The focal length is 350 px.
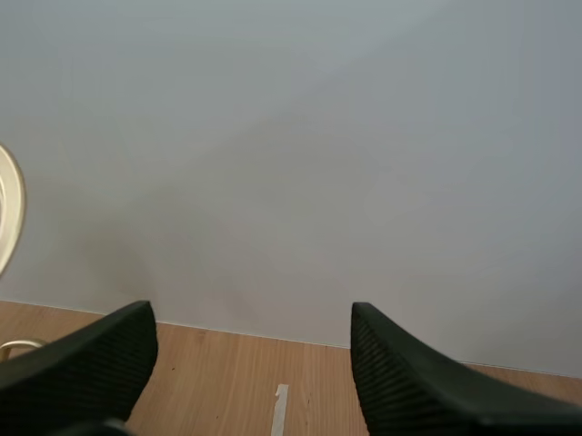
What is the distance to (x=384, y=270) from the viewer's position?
35.5cm

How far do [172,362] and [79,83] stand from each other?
1.025 ft

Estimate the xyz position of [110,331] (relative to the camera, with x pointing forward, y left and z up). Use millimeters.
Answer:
(88, 46, -28)

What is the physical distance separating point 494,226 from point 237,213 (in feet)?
0.749

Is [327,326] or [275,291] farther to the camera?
[327,326]

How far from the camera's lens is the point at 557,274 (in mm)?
332

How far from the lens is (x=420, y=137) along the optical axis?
0.861ft

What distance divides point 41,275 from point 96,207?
0.160m

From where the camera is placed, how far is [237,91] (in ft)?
0.838

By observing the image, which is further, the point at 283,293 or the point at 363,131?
the point at 283,293

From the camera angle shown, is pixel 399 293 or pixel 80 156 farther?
pixel 399 293

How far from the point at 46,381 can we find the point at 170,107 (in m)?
0.239

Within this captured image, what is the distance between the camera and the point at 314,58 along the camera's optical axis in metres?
0.235

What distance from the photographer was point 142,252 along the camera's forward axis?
378 mm

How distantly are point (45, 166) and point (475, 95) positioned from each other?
1.185ft

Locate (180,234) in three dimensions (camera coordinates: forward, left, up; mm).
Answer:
(355, 114, -13)

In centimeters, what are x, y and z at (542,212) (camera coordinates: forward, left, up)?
(29.0, -20.7, 0.8)

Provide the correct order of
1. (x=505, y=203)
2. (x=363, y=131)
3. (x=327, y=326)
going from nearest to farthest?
(x=363, y=131)
(x=505, y=203)
(x=327, y=326)

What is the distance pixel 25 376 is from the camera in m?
0.063

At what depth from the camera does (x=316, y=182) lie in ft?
0.976

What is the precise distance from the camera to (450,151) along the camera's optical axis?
26.6cm

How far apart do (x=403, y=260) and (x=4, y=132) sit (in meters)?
0.375

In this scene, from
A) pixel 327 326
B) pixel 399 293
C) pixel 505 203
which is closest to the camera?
pixel 505 203
